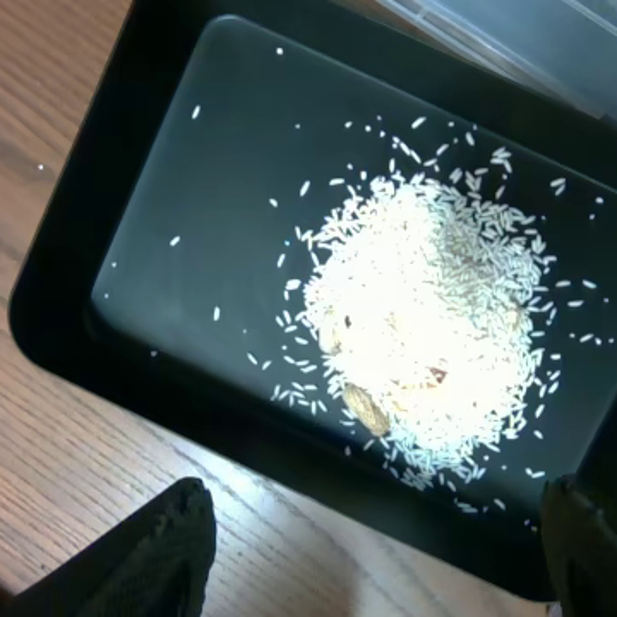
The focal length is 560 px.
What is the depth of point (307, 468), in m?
0.254
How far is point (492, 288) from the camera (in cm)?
25.7
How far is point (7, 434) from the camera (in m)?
0.280
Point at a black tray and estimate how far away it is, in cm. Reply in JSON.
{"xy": [297, 69], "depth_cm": 25.8}
